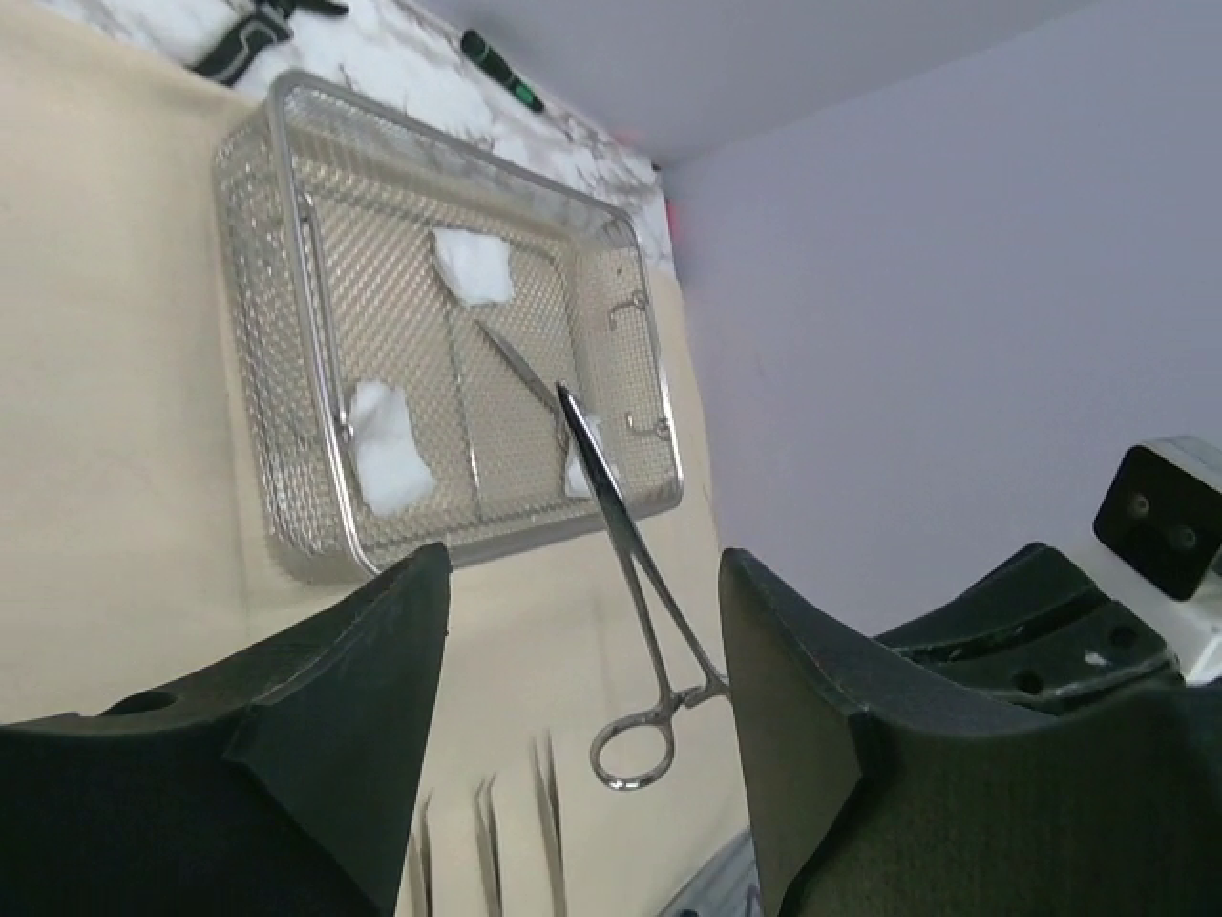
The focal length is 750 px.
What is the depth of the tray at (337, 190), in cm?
44.7
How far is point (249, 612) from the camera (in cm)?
36.0
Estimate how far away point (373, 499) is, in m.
0.424
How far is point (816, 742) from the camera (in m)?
0.077
